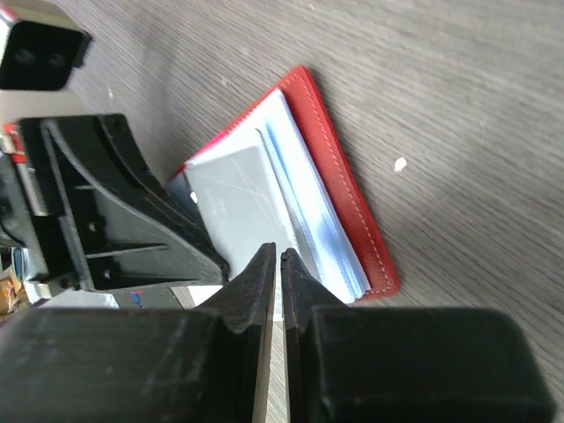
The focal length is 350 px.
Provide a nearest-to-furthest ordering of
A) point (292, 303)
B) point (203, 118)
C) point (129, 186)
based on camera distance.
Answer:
point (292, 303) → point (129, 186) → point (203, 118)

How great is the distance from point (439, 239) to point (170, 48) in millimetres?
202

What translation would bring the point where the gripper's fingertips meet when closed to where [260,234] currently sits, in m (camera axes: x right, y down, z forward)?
(-0.009, -0.006, 0.023)

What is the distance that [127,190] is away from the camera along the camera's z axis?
0.187 m

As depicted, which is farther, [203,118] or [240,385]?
[203,118]

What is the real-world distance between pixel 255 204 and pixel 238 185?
14mm

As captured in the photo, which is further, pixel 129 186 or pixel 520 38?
pixel 129 186

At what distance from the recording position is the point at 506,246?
0.109 metres

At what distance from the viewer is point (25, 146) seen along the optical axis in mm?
168

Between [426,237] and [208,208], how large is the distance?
4.45 inches

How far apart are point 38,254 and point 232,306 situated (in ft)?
0.514

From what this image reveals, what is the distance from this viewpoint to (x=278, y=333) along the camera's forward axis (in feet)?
0.639

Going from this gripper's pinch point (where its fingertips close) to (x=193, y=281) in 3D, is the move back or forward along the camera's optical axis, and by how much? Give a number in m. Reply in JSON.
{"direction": "forward", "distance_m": 0.040}

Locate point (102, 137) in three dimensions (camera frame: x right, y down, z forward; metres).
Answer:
(-0.104, -0.043, 0.198)

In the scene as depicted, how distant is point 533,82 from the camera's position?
9.7cm

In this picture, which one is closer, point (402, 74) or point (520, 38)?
point (520, 38)

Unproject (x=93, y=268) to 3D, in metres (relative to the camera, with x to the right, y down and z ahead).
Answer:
(-0.107, 0.032, 0.193)

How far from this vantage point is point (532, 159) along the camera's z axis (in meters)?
0.100

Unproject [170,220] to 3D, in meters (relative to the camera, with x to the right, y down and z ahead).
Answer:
(-0.062, 0.005, 0.188)

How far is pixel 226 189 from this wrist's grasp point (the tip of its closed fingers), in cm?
5.0

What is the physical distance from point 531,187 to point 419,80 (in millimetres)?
50

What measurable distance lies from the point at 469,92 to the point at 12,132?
0.202 metres

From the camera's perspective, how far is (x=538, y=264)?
0.104 m

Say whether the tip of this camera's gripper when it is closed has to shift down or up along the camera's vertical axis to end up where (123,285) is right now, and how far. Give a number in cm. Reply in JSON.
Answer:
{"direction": "down", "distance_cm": 2.5}

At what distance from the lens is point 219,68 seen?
193 millimetres

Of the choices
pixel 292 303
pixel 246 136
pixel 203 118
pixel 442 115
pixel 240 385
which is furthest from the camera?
pixel 203 118

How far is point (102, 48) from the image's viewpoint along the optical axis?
29.9 cm
